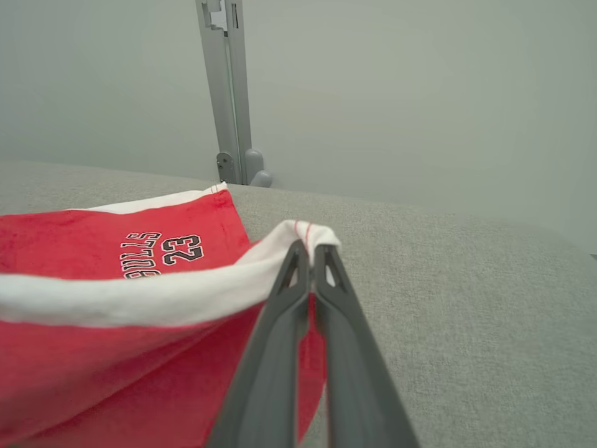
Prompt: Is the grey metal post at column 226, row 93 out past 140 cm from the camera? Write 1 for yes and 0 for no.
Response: 0

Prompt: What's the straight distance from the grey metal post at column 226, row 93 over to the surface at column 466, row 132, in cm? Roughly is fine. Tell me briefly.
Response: Straight line: 46 cm.

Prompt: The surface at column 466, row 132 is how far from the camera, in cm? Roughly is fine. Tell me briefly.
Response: Around 57 cm.

